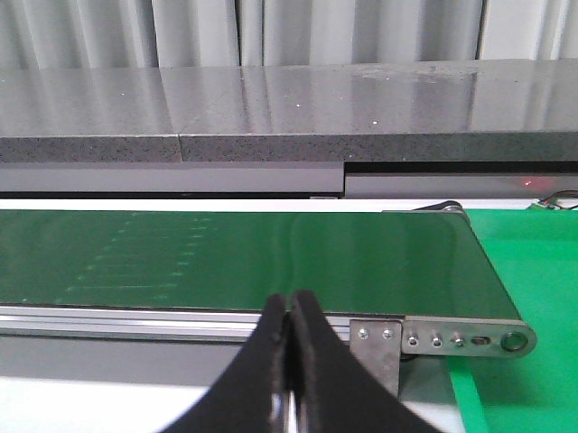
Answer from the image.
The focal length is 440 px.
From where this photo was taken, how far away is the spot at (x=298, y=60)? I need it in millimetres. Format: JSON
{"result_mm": 1203}
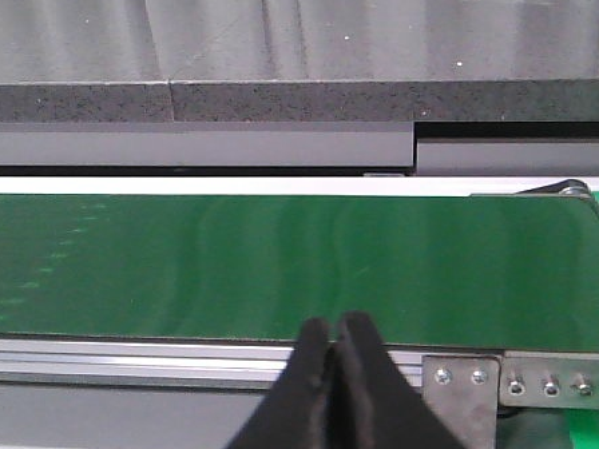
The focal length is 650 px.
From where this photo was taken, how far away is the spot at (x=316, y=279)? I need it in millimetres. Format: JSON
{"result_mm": 352}
